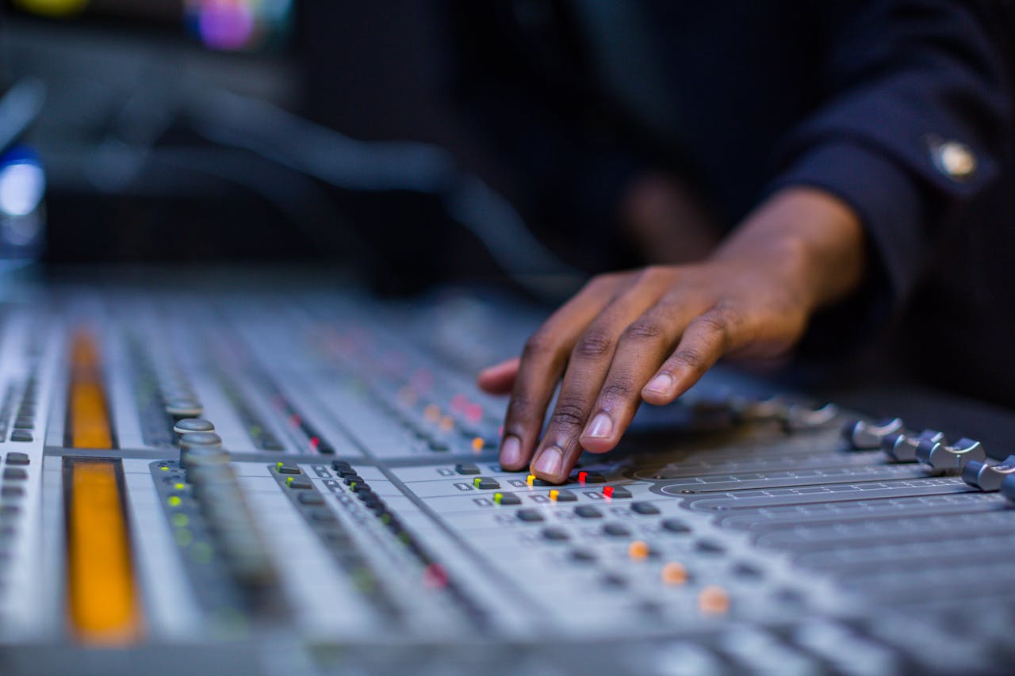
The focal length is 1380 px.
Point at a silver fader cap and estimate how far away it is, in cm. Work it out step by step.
Position in the image: (950, 454)
Edge pixels: (917, 455), (986, 452)
Size in the image = sqrt((986 - 917)^2 + (455 - 452)^2) = 69 px
True size ≈ 2.4 cm
Depth = focal length * true size / size in the image = 1380 * 2.4 / 69 = 48.0 cm
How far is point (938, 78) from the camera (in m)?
0.634
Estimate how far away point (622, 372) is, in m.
0.497
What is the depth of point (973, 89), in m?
0.634
